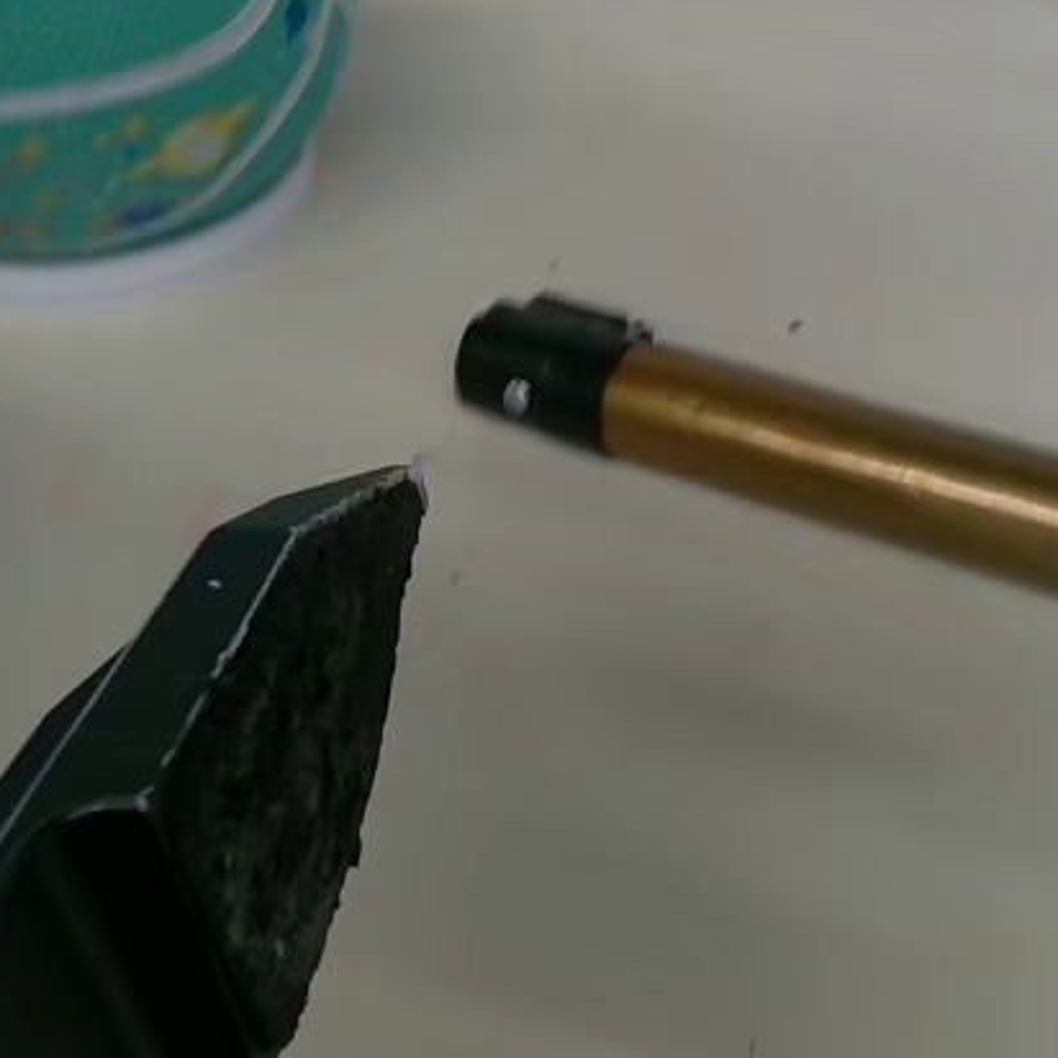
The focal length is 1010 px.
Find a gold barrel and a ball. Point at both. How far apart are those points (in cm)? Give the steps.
Gold barrel: pixel (989, 504), depth ≈ 19.6 cm
Ball: pixel (98, 16), depth ≈ 21.7 cm
Gap in the image plane ≈ 21.4 cm
Depth gap = 21.7 - 19.6 = 2.1 cm
Straight-line distance = √(gap in the image plane² + depth gap²) = √(21.4² + 2.1²) = 21.5 cm
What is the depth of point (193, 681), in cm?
6.1
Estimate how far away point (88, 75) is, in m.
0.222
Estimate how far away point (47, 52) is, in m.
0.214
